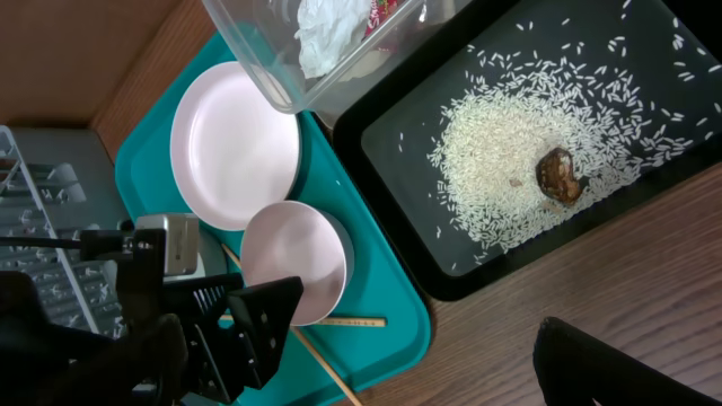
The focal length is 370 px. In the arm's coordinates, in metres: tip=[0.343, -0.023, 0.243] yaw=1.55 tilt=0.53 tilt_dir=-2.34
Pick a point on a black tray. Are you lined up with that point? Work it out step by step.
Black tray: pixel (447, 287)
Spot straight below the gripper: (471, 223)
Error right in the image ~ -0.019 m
Error up in the image ~ -0.058 m
Image right, in the arm's axes = (cos(yaw), sin(yaw)) = (cos(1.55), sin(1.55)) = (0.021, 1.000)
Image up, in the arm's axes = (-sin(yaw), cos(yaw)) = (-1.000, 0.021)
Move = error right * image right + error up * image up = -0.019 * (0.021, 1.000) + (-0.058) * (-1.000, 0.021) = (0.058, -0.020) m
Target = tip + move = (0.343, -0.023) + (0.058, -0.020) = (0.401, -0.043) m
Distance to move = sqrt(0.058**2 + (-0.020)**2) = 0.061 m
Lined up (within 0.02 m)? 0.061 >= 0.02, so no
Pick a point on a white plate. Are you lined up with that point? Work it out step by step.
White plate: pixel (234, 139)
Spot straight below the gripper: (471, 223)
Error right in the image ~ -0.268 m
Error up in the image ~ 0.080 m
Image right, in the arm's axes = (cos(yaw), sin(yaw)) = (cos(1.55), sin(1.55)) = (0.021, 1.000)
Image up, in the arm's axes = (-sin(yaw), cos(yaw)) = (-1.000, 0.021)
Move = error right * image right + error up * image up = -0.268 * (0.021, 1.000) + 0.080 * (-1.000, 0.021) = (-0.086, -0.266) m
Target = tip + move = (0.343, -0.023) + (-0.086, -0.266) = (0.257, -0.289) m
Distance to move = sqrt((-0.086)**2 + (-0.266)**2) = 0.280 m
Lined up (within 0.02 m)? 0.280 >= 0.02, so no
